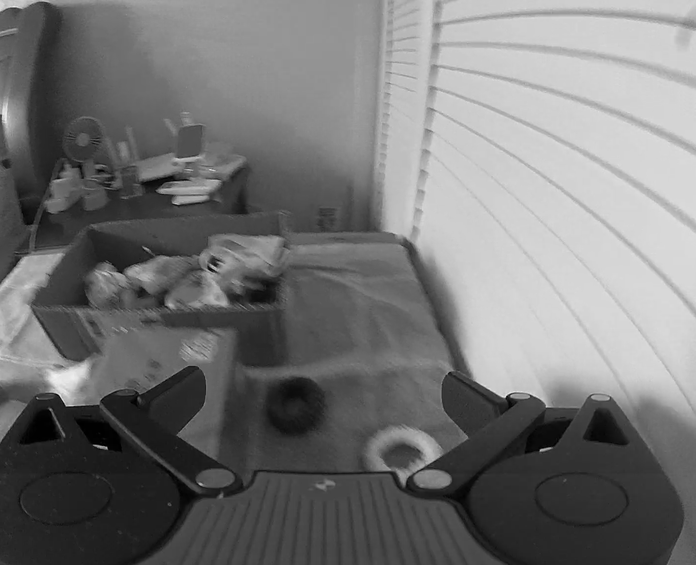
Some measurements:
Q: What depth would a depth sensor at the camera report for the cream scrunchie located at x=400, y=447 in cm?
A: Around 21.8 cm.
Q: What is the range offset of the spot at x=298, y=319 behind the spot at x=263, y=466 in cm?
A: Around 11.7 cm.
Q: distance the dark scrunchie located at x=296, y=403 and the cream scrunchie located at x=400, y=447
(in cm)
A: Around 7.7 cm.
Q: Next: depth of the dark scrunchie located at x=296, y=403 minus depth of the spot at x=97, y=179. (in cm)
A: Around -42.6 cm.
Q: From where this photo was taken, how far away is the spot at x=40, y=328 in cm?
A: Around 29.5 cm.
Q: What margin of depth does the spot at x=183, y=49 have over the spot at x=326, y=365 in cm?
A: Around 43.3 cm.
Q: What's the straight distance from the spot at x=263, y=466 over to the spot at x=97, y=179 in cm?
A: Around 77.0 cm.
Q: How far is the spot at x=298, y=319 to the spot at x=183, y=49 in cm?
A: Around 80.8 cm.
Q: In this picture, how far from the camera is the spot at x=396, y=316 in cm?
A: Around 33.2 cm.
